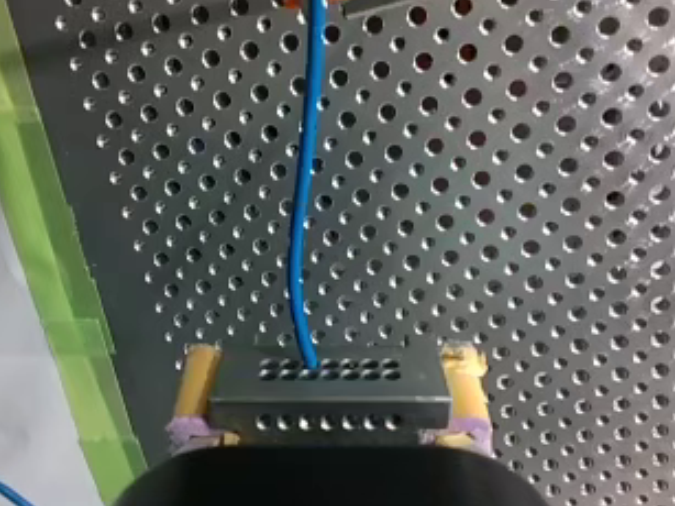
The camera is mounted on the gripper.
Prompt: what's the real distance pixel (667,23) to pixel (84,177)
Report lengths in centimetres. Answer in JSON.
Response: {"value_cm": 29}

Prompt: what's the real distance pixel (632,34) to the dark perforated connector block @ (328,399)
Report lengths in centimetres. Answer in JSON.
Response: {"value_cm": 26}

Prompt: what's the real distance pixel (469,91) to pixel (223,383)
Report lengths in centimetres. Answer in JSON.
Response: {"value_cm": 25}

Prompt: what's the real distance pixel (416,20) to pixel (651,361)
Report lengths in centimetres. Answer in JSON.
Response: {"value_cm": 21}

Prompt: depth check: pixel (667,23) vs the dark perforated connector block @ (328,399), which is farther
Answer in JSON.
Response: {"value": "pixel (667,23)"}

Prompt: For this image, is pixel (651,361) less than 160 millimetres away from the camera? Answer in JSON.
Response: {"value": false}

